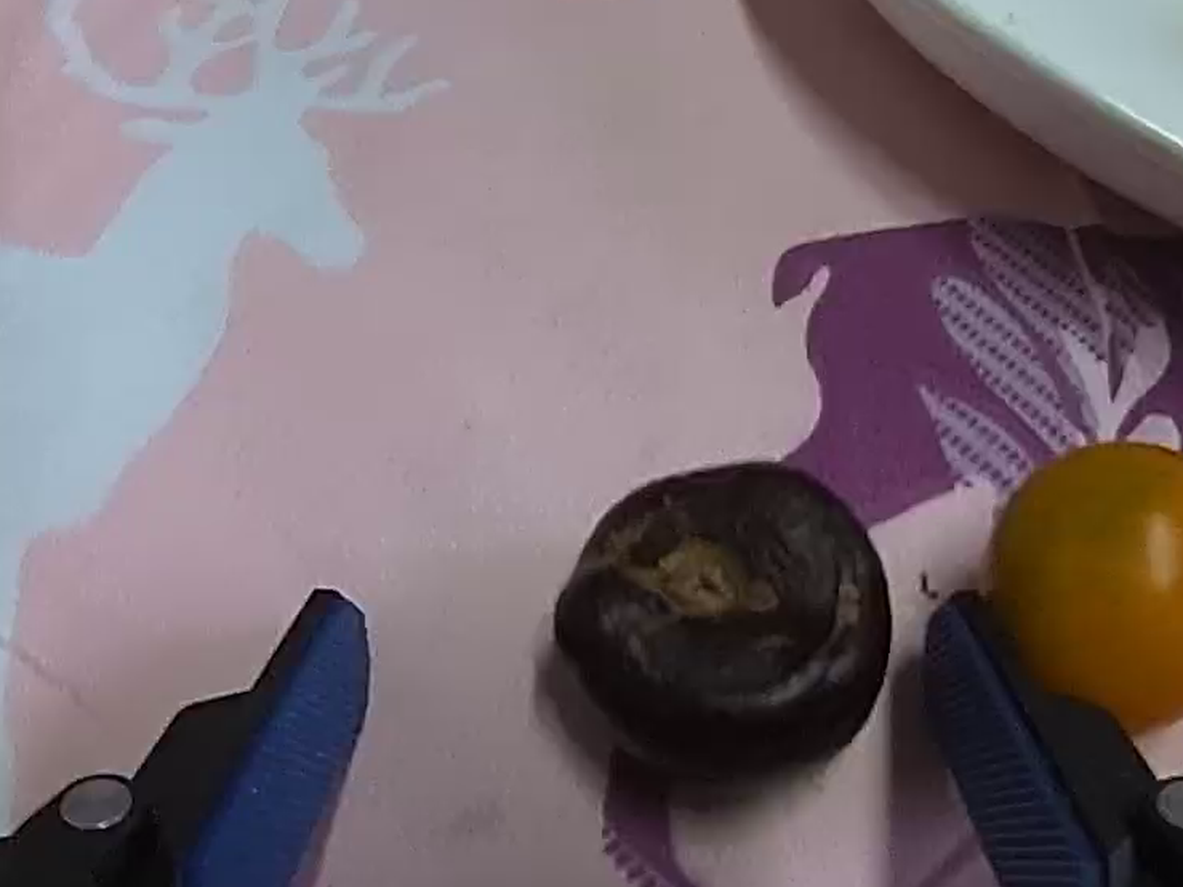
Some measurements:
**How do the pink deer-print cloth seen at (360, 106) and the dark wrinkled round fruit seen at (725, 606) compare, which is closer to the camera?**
dark wrinkled round fruit

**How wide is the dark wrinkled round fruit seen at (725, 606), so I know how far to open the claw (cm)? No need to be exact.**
4

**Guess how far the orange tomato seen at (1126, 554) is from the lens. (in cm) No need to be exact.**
10

